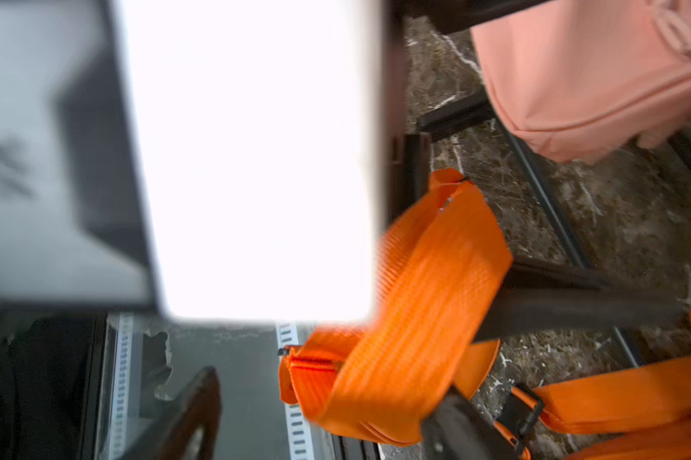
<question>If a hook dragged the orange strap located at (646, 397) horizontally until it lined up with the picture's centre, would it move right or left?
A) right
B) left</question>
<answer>B)</answer>
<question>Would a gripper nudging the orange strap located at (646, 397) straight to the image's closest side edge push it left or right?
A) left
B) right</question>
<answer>B)</answer>
